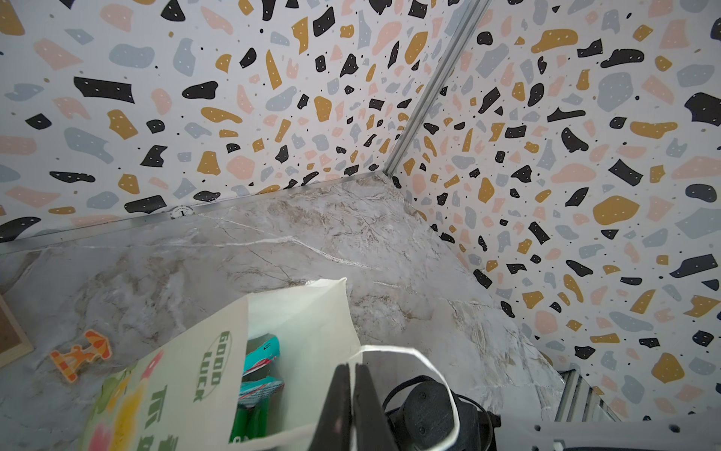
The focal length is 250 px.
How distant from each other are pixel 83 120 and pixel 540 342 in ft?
3.314

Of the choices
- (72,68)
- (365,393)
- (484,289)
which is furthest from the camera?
(484,289)

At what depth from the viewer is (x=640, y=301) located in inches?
20.92

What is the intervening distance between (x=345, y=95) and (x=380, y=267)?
1.199 ft

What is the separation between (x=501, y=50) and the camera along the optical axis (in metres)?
0.585

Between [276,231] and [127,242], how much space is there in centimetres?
23.8

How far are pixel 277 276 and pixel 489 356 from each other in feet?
1.590

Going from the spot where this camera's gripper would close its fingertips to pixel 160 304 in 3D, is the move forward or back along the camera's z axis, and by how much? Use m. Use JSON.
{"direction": "forward", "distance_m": 0.284}

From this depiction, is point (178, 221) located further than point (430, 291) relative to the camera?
No

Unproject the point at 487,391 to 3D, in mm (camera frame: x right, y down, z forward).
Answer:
(264, 286, 505)

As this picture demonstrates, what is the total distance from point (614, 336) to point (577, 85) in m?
0.523

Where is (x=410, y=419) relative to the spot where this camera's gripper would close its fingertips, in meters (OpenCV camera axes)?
(0.050, 0.101, 0.133)

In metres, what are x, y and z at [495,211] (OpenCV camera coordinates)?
(0.377, -0.068, 0.681)

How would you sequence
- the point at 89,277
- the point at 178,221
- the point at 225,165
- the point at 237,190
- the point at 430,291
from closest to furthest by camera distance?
the point at 89,277 → the point at 178,221 → the point at 225,165 → the point at 237,190 → the point at 430,291

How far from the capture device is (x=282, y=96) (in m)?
0.468

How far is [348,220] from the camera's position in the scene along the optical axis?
2.091 ft

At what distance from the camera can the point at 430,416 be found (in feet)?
0.753

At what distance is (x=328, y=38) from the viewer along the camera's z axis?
1.454 ft

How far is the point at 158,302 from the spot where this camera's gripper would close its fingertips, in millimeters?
412

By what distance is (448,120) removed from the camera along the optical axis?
2.321 ft

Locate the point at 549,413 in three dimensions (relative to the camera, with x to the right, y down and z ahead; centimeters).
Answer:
(41.1, 34.6, 53.3)

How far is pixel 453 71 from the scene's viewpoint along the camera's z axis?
26.18 inches

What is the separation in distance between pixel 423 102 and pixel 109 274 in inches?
30.46

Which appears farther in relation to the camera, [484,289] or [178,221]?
[484,289]

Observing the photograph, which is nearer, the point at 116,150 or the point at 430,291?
the point at 116,150

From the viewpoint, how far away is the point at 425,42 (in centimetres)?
58.0

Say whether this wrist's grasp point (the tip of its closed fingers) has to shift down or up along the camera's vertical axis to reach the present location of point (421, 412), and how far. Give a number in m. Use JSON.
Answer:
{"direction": "down", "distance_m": 0.097}
